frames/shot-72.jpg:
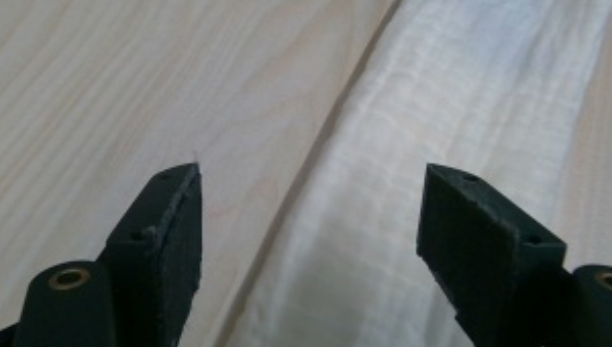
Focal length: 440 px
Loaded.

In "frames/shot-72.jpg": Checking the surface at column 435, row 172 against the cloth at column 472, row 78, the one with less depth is the surface at column 435, row 172.
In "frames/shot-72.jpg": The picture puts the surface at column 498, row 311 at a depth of 3.0 inches.
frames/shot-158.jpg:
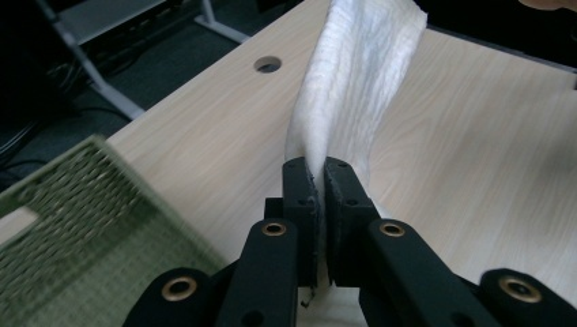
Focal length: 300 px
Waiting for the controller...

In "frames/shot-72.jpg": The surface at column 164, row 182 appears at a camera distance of 3.5 inches.
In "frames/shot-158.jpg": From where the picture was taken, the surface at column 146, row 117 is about 18.3 inches away.
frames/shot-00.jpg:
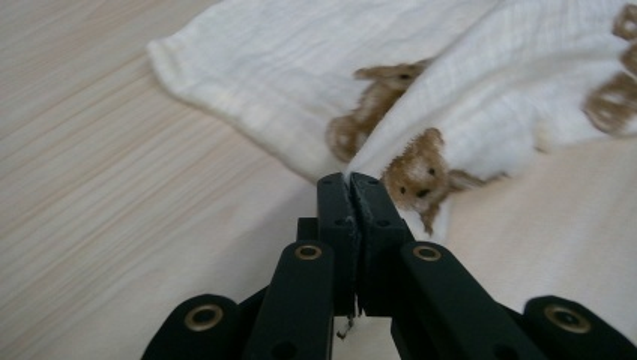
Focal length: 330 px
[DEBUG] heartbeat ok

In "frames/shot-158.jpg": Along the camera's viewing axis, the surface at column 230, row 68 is 20.5 inches out.
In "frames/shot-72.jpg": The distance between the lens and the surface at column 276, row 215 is 5.9 inches.
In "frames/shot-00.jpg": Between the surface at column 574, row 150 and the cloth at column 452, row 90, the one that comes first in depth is the cloth at column 452, row 90.
